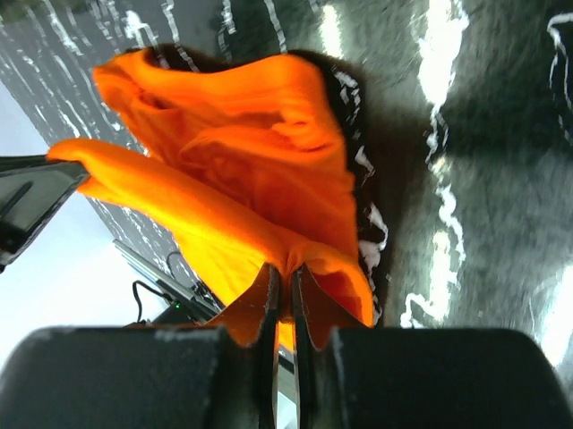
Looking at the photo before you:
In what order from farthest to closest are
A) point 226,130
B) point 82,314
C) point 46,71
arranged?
1. point 82,314
2. point 46,71
3. point 226,130

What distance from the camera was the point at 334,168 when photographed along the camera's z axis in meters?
0.158

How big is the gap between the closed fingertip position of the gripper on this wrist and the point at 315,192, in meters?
0.037

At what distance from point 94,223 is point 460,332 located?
88.9cm

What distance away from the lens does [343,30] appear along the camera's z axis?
0.421 ft

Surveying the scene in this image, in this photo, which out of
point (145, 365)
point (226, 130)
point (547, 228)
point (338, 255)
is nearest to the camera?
point (145, 365)

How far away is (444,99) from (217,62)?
121 millimetres

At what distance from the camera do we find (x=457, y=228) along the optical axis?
148mm

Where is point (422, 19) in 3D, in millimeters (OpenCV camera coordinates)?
(41, -62, 109)

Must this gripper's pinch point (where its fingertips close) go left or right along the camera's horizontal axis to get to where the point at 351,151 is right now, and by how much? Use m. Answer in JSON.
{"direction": "right", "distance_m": 0.030}

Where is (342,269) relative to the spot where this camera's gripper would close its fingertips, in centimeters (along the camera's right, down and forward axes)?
(2.5, 0.3, 0.7)

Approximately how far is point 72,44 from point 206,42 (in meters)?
0.189

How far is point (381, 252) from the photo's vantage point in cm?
19.1

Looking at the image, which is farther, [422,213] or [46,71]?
[46,71]

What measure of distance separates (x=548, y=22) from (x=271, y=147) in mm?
108

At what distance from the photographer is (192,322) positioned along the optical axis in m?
0.640

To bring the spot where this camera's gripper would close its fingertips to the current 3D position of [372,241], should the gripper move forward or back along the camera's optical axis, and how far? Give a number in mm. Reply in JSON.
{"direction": "forward", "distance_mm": 42}

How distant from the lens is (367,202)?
17.5 centimetres

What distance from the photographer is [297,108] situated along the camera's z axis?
14.9 centimetres

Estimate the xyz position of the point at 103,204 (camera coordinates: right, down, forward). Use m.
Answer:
(-0.339, -0.026, 0.632)

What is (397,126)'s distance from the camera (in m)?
0.138

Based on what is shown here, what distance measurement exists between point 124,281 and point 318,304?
36.45 inches

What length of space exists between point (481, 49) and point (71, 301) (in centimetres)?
93.9

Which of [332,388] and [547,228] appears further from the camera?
[547,228]

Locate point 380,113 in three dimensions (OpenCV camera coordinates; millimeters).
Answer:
(36, -42, 139)

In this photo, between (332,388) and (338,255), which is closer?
(332,388)

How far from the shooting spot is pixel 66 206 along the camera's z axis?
0.739 metres
